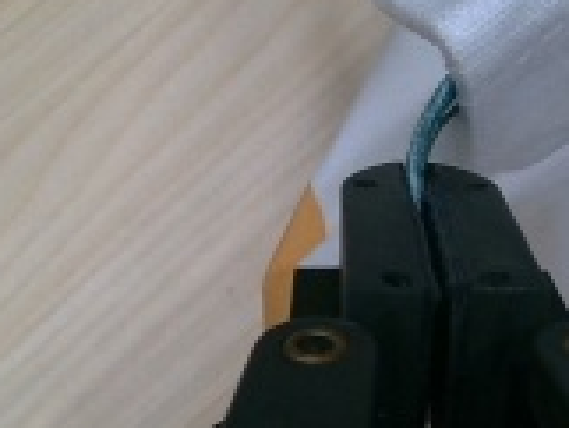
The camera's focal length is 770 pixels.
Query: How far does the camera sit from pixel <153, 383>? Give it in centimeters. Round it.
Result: Roughly 20 centimeters from the viewpoint.
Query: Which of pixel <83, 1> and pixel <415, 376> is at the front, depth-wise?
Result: It's pixel <415, 376>.
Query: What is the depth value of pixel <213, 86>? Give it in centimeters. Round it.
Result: Depth: 23 centimeters.
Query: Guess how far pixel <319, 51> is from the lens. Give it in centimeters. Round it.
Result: The depth is 23 centimeters.
